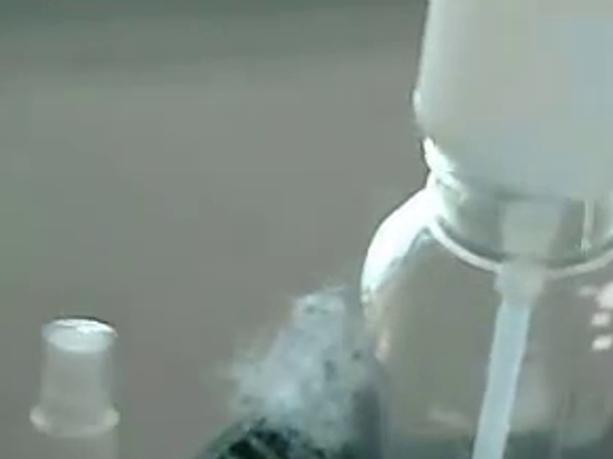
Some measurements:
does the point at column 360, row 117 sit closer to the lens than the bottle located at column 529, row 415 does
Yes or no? no
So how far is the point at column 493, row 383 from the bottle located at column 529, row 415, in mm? About 5 mm, straight-line.
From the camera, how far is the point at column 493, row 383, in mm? Its depth is about 95 mm.
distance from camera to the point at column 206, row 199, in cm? Somewhere near 45.4 cm.
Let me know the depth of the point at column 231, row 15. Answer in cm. Looks like 44.1 cm.
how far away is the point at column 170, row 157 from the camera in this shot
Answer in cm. About 44.7 cm.
